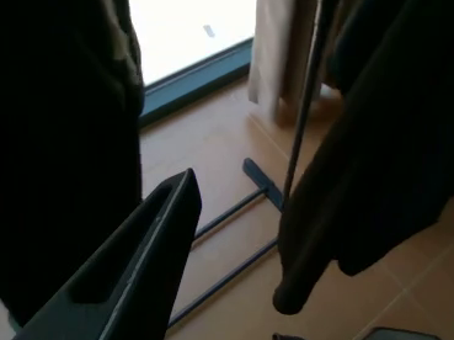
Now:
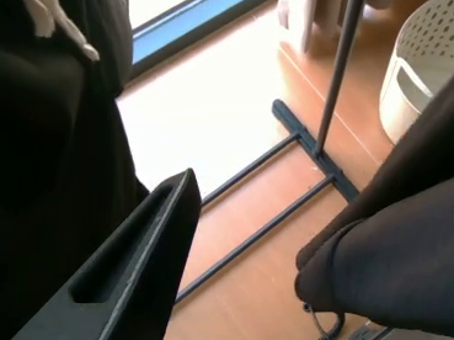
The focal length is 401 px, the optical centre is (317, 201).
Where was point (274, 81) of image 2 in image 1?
[246, 144]
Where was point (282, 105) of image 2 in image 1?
[251, 163]
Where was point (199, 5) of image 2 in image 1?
[181, 81]
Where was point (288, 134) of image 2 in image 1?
[257, 188]
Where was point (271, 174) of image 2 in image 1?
[241, 223]
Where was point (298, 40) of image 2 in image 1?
[266, 110]
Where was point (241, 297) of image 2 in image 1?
[212, 337]
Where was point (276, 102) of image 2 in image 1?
[246, 161]
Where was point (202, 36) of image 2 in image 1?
[182, 106]
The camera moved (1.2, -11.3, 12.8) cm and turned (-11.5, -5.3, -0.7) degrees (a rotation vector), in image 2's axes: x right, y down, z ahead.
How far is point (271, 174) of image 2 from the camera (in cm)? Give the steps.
In image 1: (241, 223)
Lens distortion: small
Corrected for the turn = (241, 223) rotated by (11.5, 5.3, 0.7) degrees = (279, 142)
Shift in y = 142 - 174 = -32 px
Pixels from centre = 142 - 201 = -59 px
Depth = (focal length * move down - pixels from centre * move ahead) / shift = (401 * (-11.3) - (-59) * 12.8) / (-32) = (-4531.3 - (-755.2)) / (-32) = -3776.1 / (-32) = 118.0 cm
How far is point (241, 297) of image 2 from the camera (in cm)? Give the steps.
In image 1: (212, 337)
Lens distortion: small
Corrected for the turn = (212, 337) rotated by (11.5, 5.3, 0.7) degrees = (254, 249)
Shift in y = 249 - 297 = -48 px
Pixels from centre = 249 - 201 = 48 px
Depth = (focal length * move down - pixels from centre * move ahead) / shift = (401 * (-11.3) - 48 * 12.8) / (-48) = (-4531.3 - 614.4) / (-48) = -5145.7 / (-48) = 107.2 cm
